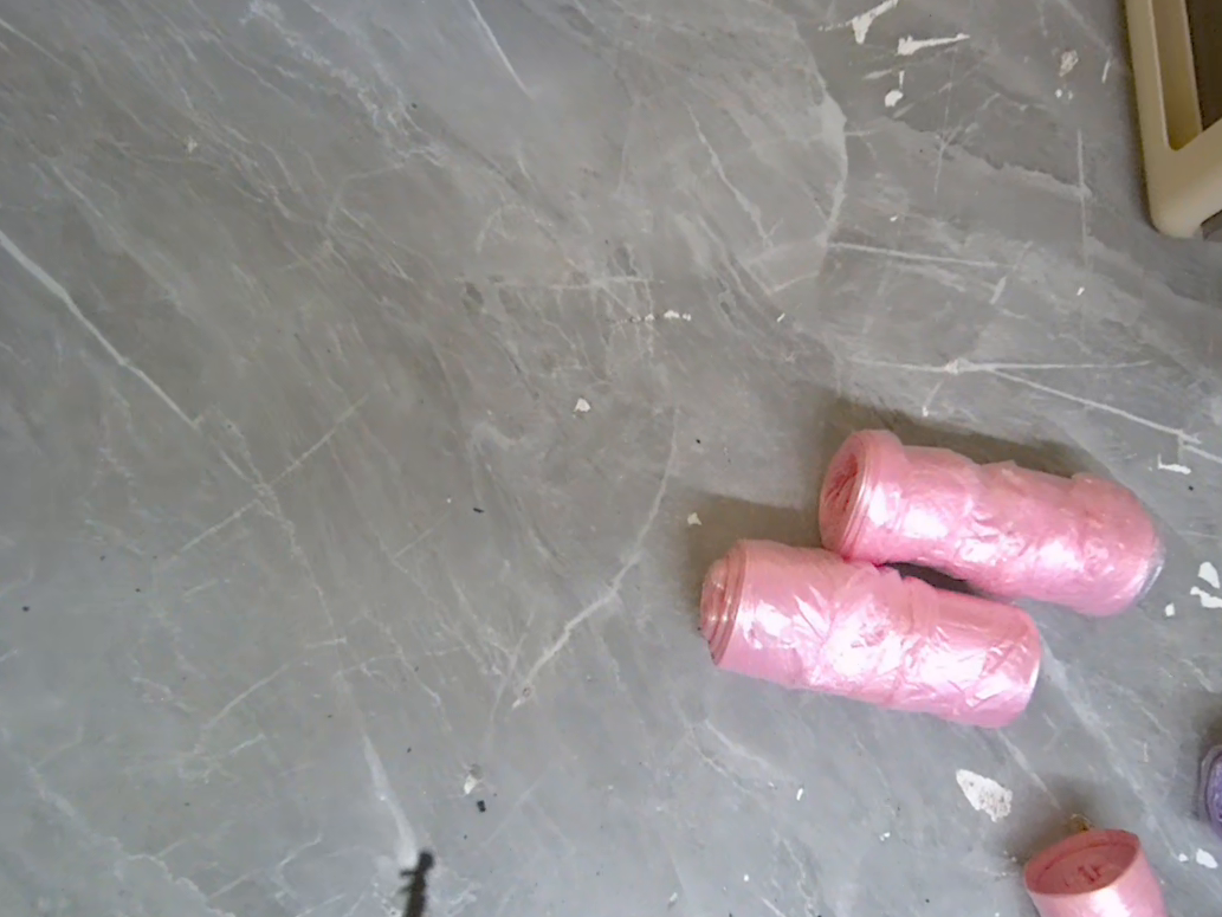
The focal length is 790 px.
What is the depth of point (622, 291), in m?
0.262
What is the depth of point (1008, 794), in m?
0.269
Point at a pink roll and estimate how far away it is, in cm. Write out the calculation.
Position in the image: (805, 619)
Endpoints: (702, 597), (1039, 667)
Apparent size = √((1039 − 702)² + (667 − 597)²) = 344 px
Real size ≈ 10.2 cm
Distance = focal length × real size ÷ apparent size = 790 × 10.2 ÷ 344 = 23.4 cm
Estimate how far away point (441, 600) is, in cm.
24.3
